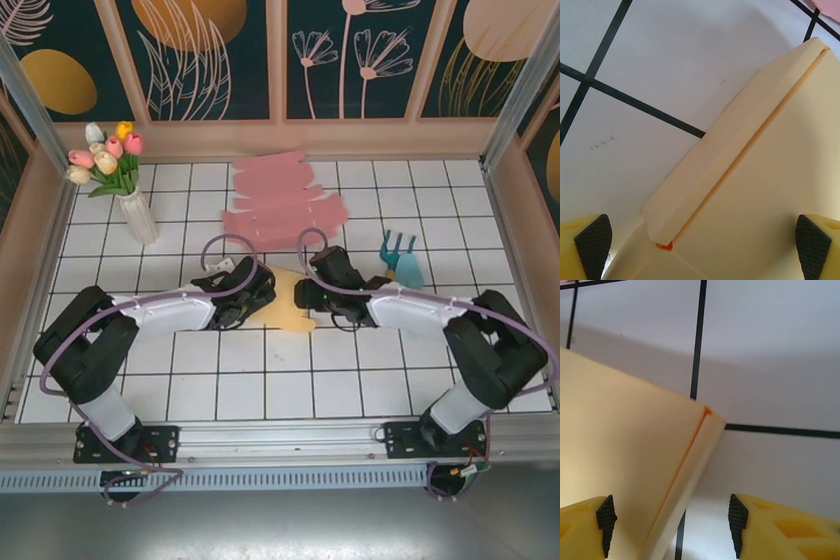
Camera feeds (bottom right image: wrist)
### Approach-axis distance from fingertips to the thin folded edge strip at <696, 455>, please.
16 mm

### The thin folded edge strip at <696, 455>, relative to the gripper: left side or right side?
right

